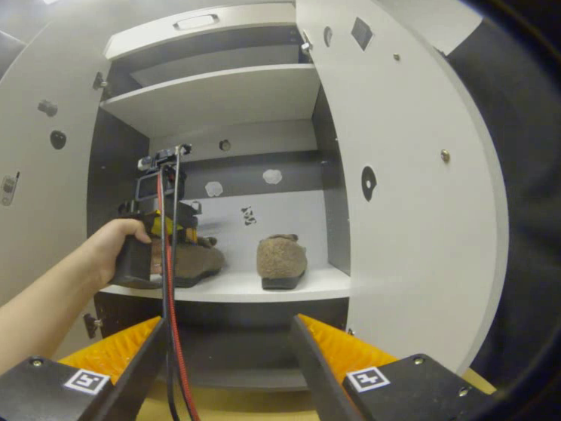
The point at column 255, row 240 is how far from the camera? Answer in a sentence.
The point at column 255, row 240 sits 0.623 m from the camera.

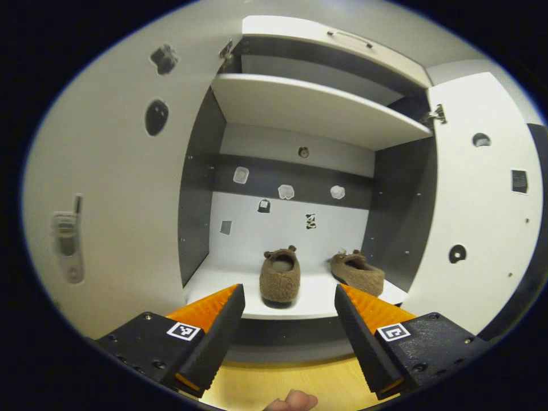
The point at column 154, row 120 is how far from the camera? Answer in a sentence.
The point at column 154, row 120 sits 0.121 m from the camera.

